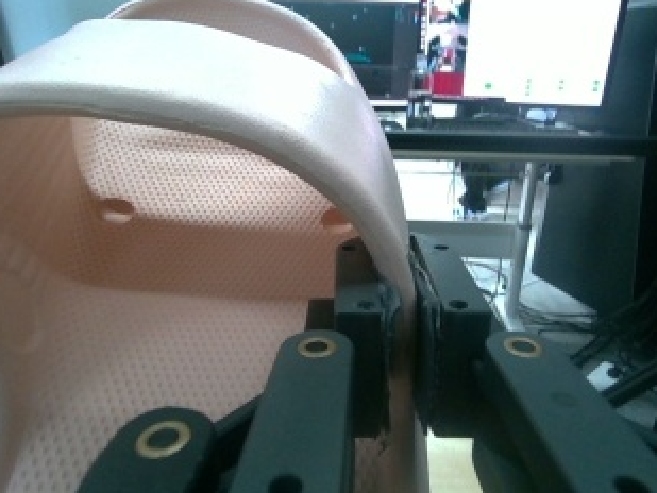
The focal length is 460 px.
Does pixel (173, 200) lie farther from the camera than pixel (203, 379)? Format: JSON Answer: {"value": true}
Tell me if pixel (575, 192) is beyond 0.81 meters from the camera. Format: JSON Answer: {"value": true}
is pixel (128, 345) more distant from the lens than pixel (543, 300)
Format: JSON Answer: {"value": false}
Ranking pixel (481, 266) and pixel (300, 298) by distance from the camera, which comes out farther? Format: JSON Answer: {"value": "pixel (481, 266)"}
